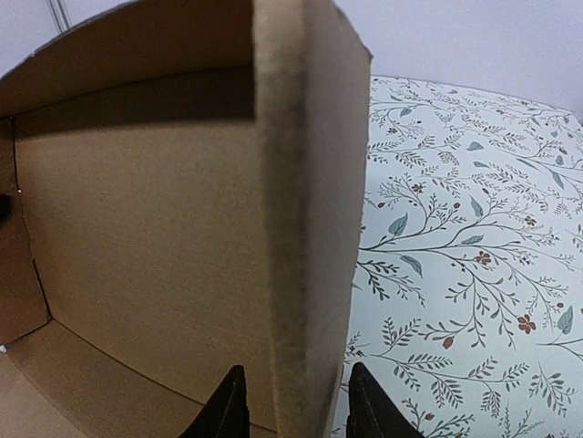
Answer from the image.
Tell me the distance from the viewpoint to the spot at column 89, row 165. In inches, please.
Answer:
5.6
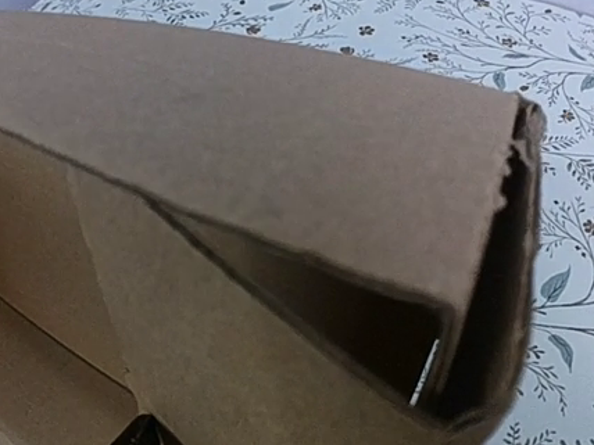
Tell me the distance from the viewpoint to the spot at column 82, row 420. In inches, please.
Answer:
8.3
